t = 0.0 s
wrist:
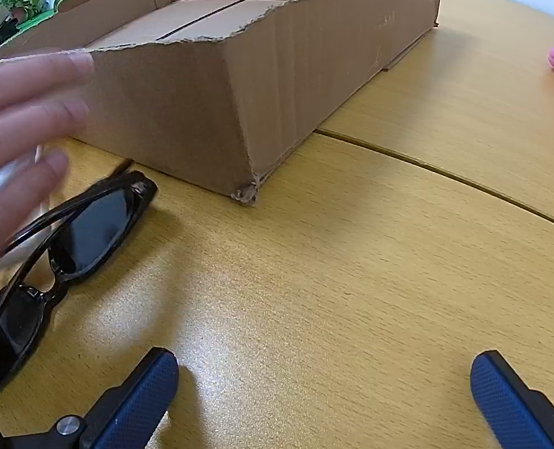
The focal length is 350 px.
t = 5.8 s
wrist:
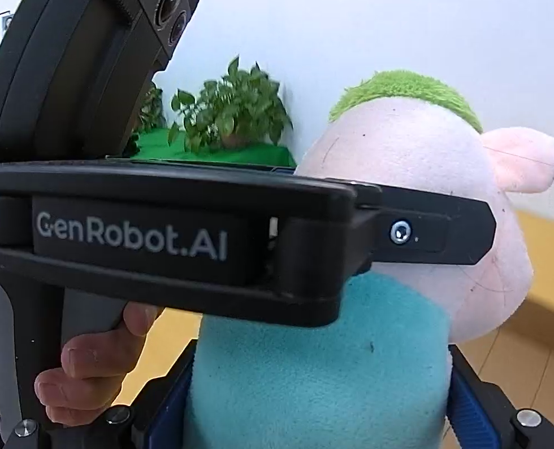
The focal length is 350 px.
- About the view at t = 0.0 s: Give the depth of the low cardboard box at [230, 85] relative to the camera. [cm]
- 11.3 cm
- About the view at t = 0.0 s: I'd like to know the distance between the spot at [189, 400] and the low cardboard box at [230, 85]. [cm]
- 11.2 cm
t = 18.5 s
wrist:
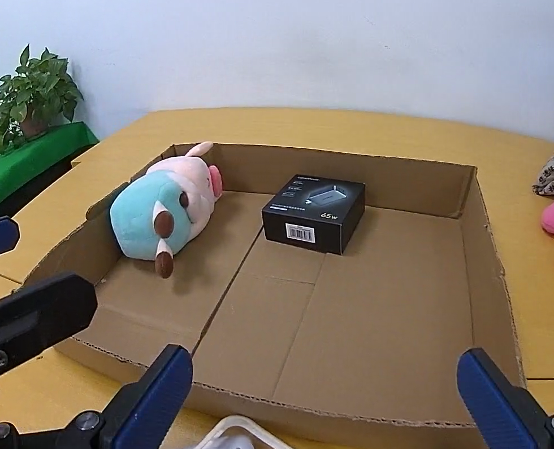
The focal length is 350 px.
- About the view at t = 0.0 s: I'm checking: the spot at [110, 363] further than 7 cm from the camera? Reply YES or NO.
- YES
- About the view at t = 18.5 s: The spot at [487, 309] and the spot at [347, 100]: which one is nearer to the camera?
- the spot at [487, 309]
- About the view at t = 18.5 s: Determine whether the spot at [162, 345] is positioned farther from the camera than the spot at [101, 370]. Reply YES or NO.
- YES
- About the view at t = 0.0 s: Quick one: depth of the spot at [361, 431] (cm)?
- 9.8 cm
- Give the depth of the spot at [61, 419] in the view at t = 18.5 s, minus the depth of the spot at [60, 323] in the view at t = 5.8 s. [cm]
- 12.5 cm
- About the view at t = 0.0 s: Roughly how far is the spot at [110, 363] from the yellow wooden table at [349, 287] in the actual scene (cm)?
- 10.4 cm
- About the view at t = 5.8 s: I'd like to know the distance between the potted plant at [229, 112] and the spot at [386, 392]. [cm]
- 120.3 cm
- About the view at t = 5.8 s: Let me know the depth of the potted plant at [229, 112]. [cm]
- 118.3 cm
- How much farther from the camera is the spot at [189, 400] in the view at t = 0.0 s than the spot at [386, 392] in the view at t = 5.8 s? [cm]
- 2.9 cm
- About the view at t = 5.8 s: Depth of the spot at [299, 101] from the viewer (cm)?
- 128.8 cm
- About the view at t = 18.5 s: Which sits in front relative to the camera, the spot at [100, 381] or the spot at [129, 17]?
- the spot at [100, 381]
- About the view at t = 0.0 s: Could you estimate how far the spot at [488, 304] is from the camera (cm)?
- 12.0 cm
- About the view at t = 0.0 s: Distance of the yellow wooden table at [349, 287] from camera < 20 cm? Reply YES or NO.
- YES
